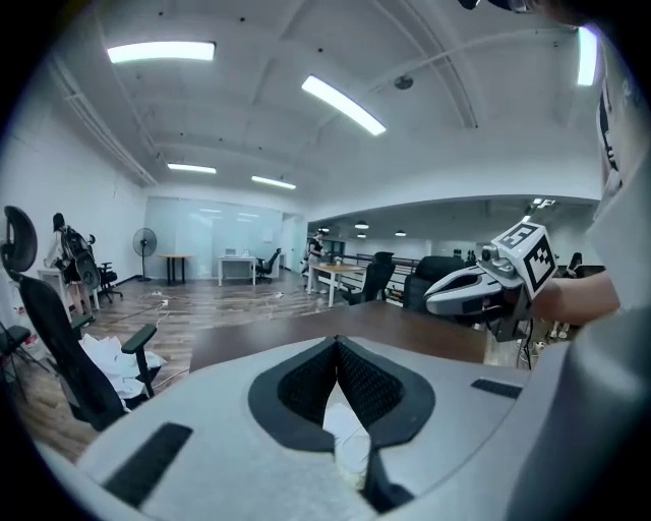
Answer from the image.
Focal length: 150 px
- Find the depth of pixel (418, 175). Reply in plain English.
- Maybe 2.38m.
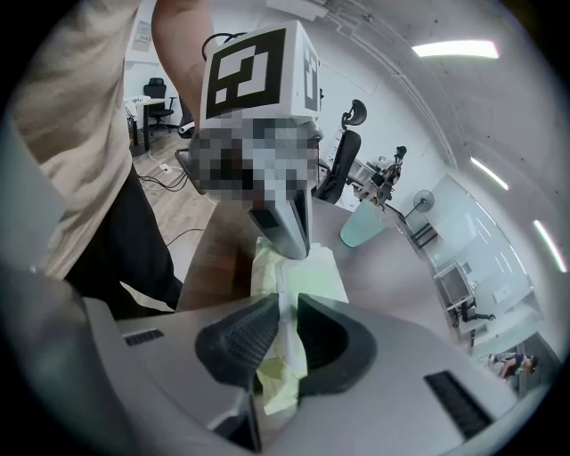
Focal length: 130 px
- Find the depth of pixel (392, 205). Reply in plain English.
- Maybe 3.90m.
